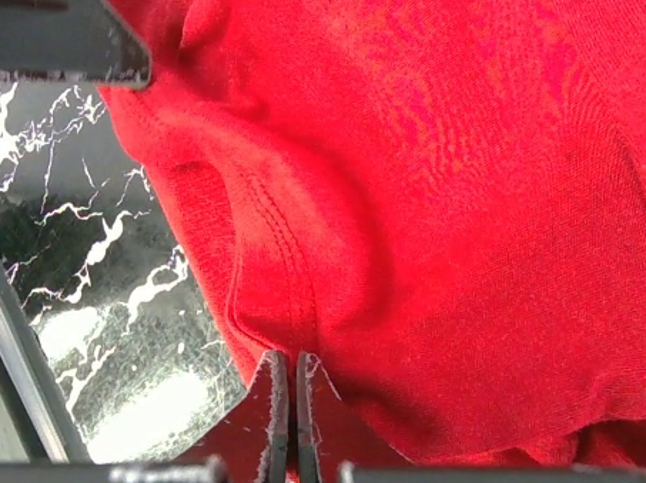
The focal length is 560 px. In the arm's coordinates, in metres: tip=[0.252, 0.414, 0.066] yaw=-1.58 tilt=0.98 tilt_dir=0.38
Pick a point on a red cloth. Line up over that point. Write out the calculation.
Red cloth: at (451, 170)
Where the gripper would land: (339, 356)
Error right in the image ~ 0.035 m
Error up in the image ~ 0.054 m
Image right, in the arm's axes = (cos(yaw), sin(yaw)) = (cos(-1.58), sin(-1.58)) = (-0.009, -1.000)
Image up, in the arm's axes = (-sin(yaw), cos(yaw)) = (1.000, -0.009)
Move = error right * image right + error up * image up = 0.035 * (-0.009, -1.000) + 0.054 * (1.000, -0.009) = (0.054, -0.035) m
Target = tip + move = (0.252, 0.414) + (0.054, -0.035) = (0.306, 0.379) m
Length of the move = sqrt(0.054**2 + (-0.035)**2) = 0.064 m
Lined up to begin with (within 0.02 m)? 0.064 >= 0.02, so no
